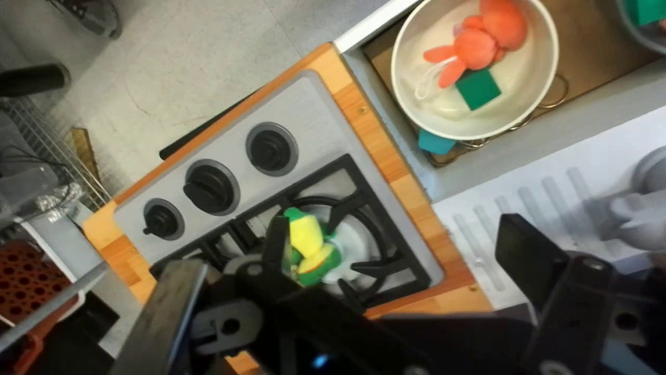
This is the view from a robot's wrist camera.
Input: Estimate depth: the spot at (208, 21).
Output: 92.4 centimeters
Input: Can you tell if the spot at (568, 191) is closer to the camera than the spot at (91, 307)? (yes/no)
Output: yes
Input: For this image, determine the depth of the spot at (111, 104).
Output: 110.8 centimeters
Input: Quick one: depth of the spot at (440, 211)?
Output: 33.1 centimeters
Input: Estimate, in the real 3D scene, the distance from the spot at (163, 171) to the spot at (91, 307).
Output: 138.0 centimeters
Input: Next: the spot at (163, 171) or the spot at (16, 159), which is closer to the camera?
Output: the spot at (163, 171)
